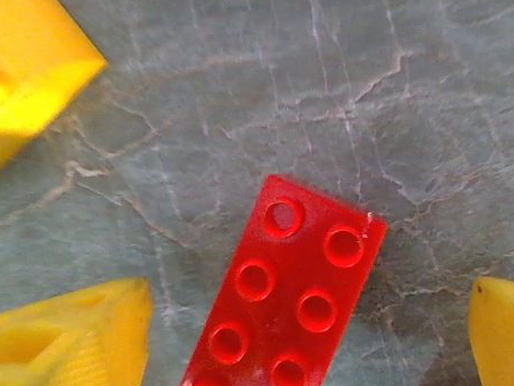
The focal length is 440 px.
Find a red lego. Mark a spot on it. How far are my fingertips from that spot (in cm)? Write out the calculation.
Where the fingertips would meet: pixel (311, 299), depth ≈ 9.3 cm
Red lego: pixel (302, 260), depth ≈ 10.4 cm
Forward = object depth − fingertip depth = 10.4 − 9.3 = 1.1 cm
Right of the fingertips ≈ -0.2 cm
Down from the fingertips ≈ -0.5 cm
Straight-line distance = √(forward² + right² + down²) = √(1.1² + (-0.2)² + (-0.5)²) = 1.2 cm
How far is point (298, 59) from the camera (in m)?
0.129
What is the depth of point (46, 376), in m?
0.058
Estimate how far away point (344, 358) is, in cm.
12.0
